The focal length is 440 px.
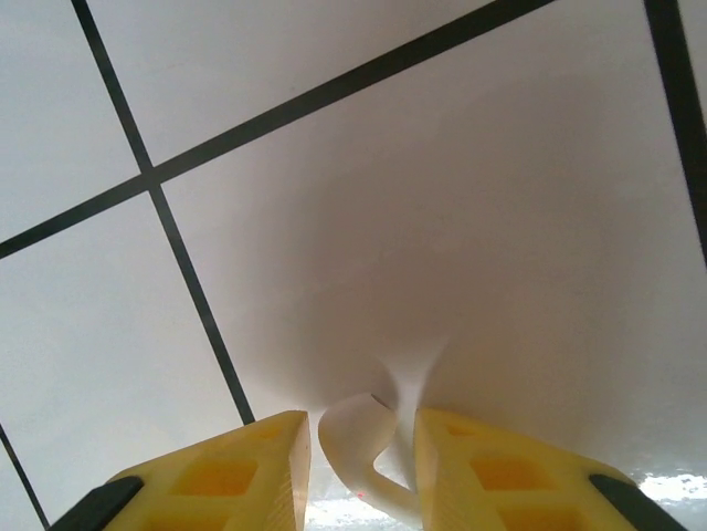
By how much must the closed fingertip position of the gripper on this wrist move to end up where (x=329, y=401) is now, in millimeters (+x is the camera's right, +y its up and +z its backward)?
(-7, 5, -6)

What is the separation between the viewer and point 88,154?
0.104m

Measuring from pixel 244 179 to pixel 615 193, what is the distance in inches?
2.74

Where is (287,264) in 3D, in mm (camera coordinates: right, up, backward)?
(-14, 1, -94)

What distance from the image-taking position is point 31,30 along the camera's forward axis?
0.100 metres

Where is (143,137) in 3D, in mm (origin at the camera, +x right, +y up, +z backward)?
(-47, 30, -98)

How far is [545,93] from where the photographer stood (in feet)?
0.231

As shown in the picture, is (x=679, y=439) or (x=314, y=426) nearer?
(x=679, y=439)

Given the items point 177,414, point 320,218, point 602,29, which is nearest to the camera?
point 602,29

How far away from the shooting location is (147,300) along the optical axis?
10.9 cm

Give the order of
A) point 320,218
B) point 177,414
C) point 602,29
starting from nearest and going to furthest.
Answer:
1. point 602,29
2. point 320,218
3. point 177,414

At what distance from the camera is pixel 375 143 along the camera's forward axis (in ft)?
0.267

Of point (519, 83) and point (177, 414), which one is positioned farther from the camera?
point (177, 414)

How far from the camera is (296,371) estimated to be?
0.100m

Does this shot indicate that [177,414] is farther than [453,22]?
Yes

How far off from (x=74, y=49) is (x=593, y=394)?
0.131 m

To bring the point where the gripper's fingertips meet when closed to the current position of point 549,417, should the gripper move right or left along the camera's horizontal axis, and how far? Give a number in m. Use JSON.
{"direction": "right", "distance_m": 0.036}

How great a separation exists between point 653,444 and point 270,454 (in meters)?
0.068

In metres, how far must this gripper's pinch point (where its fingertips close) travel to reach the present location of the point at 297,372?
0.020

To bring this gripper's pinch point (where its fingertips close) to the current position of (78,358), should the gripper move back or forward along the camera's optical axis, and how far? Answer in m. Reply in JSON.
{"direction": "forward", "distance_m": 0.030}

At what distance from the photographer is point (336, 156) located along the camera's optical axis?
0.084 m

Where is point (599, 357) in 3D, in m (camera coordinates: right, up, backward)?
(0.044, -0.016, -0.078)

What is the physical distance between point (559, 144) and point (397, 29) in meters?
0.034

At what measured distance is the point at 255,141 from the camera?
0.292 feet

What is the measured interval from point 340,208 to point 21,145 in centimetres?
8.8

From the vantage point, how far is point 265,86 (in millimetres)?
85

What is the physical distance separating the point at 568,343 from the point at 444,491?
3.5 cm
